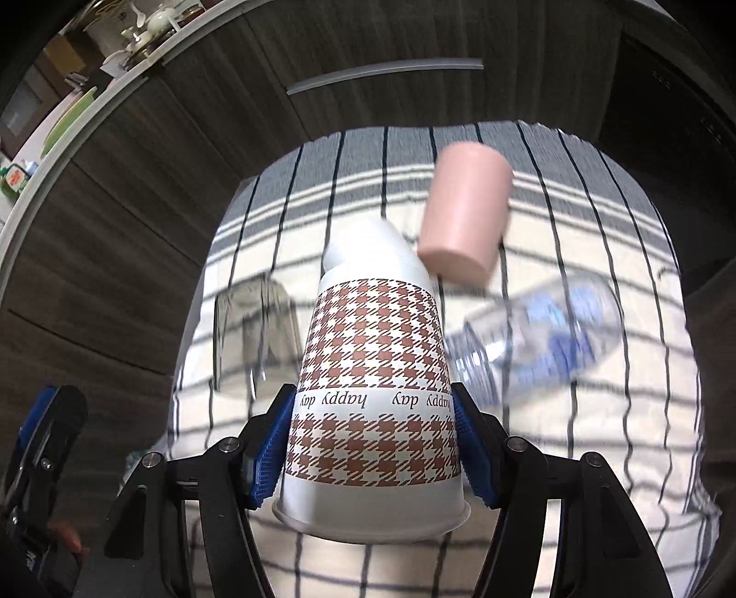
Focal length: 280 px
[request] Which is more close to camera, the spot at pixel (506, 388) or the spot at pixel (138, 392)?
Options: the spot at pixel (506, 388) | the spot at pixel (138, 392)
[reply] the spot at pixel (506, 388)
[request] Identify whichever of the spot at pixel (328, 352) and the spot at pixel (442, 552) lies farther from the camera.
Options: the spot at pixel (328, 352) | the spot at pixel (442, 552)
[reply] the spot at pixel (442, 552)
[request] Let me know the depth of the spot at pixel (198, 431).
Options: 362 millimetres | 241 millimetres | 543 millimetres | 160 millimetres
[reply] 241 millimetres
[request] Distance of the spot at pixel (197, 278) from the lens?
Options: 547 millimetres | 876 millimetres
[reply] 876 millimetres
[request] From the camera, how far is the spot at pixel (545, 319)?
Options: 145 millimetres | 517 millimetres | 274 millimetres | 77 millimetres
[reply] 145 millimetres
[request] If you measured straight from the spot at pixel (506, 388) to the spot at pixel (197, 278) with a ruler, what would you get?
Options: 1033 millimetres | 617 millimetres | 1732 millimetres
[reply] 1033 millimetres
